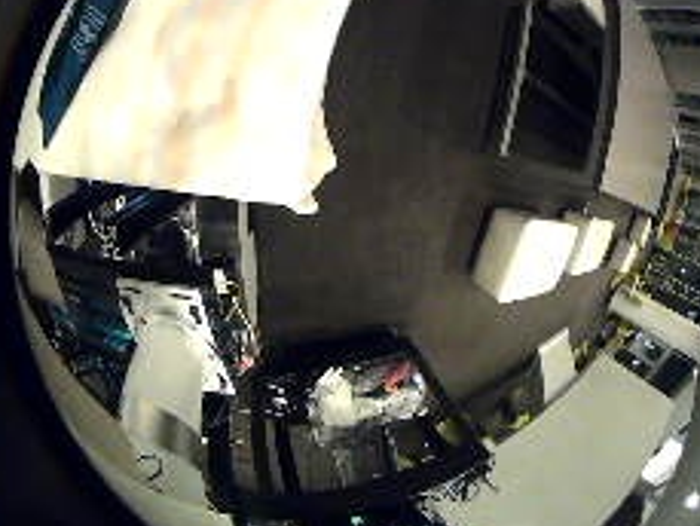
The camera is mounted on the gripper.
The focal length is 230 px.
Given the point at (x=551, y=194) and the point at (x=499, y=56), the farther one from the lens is the point at (x=551, y=194).
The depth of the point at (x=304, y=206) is 0.423 m.
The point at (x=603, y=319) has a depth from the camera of 2.694 m.
